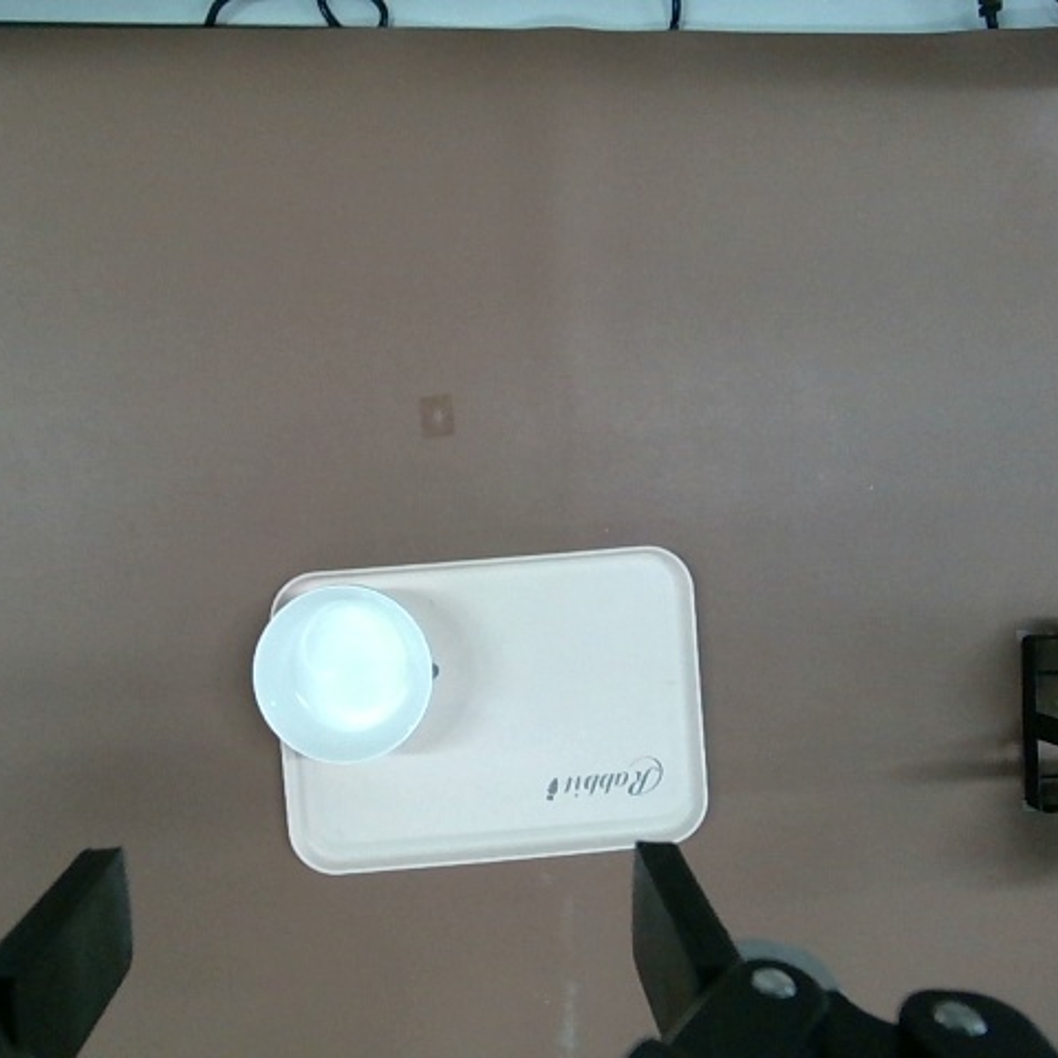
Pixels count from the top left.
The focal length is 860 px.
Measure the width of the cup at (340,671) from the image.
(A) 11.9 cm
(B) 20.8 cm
A
